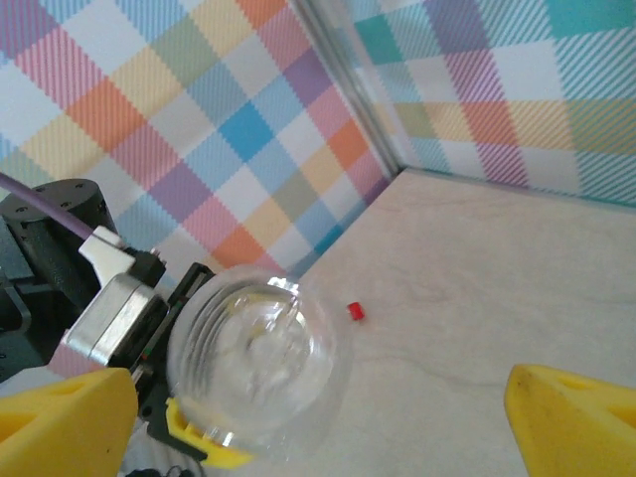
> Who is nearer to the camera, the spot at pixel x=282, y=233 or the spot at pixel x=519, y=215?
the spot at pixel x=519, y=215
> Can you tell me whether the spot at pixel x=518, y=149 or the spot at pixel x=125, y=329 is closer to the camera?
the spot at pixel x=125, y=329
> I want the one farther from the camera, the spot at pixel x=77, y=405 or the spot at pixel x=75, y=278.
the spot at pixel x=75, y=278
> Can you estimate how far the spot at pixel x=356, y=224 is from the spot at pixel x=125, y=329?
72.2 cm
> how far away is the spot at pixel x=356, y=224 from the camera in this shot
87.8 cm
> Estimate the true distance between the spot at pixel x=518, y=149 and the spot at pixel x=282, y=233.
48.8 cm
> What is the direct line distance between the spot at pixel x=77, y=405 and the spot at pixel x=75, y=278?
21.6 cm
